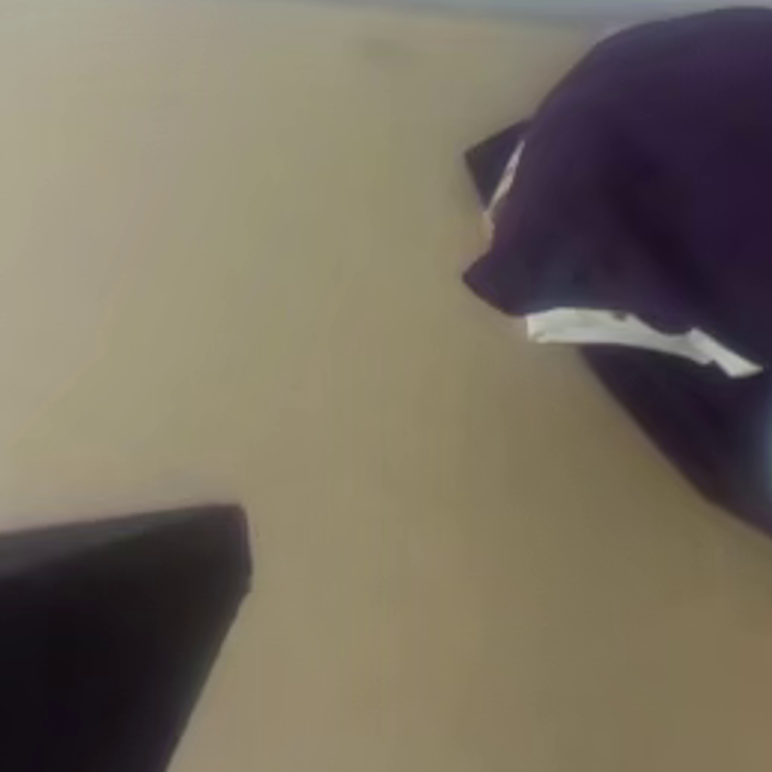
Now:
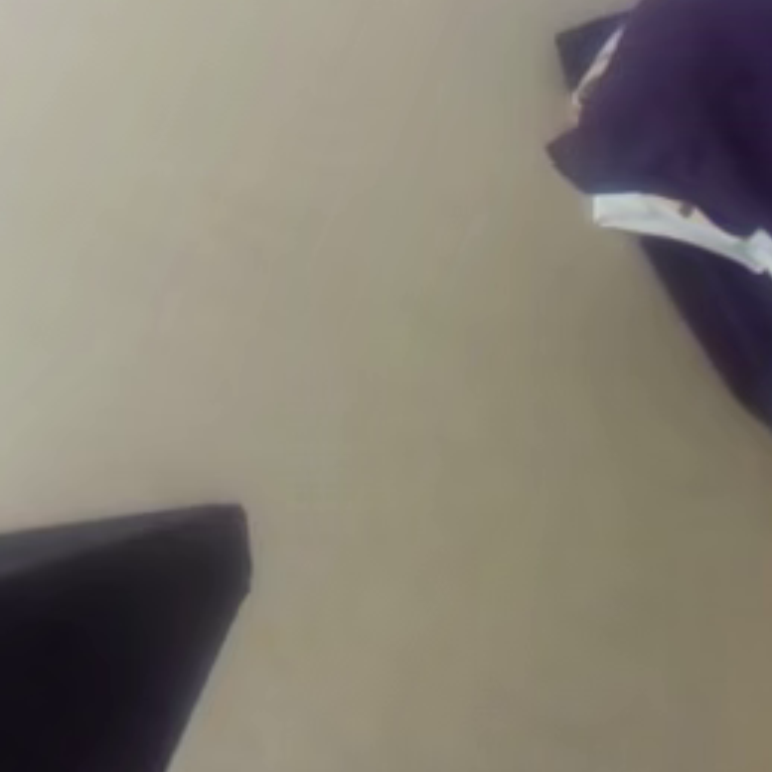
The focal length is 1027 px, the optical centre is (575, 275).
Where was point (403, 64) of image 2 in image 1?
[316, 204]
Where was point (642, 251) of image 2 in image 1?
[583, 361]
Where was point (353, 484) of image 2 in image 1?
[320, 642]
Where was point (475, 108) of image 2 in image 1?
[394, 239]
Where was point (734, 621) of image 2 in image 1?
[733, 722]
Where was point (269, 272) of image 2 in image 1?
[207, 437]
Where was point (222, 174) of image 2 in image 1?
[147, 342]
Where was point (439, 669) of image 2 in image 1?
out of view
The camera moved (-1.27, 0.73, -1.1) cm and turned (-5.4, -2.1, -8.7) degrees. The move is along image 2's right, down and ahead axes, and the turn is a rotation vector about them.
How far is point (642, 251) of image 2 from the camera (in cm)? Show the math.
In image 1: (583, 361)
Lens distortion: small
Without the rotation = (583, 361) rotated by (5.4, 2.1, 8.7) degrees = (615, 267)
Parallax in x = 615 - 642 = -27 px
Pixels from centre = 615 - 575 = 40 px
Depth = (focal length * move right - pixels from centre * move ahead) / parallax = (1027 * (-1.27) - 40 * (-1.1)) / (-27) = (-1304.29 - (-44)) / (-27) = -1260.29 / (-27) = 46.7 cm
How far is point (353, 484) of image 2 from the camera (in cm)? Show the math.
In image 1: (320, 642)
Lens distortion: too large to triangulate
Estimated depth ≈ 37.2 cm
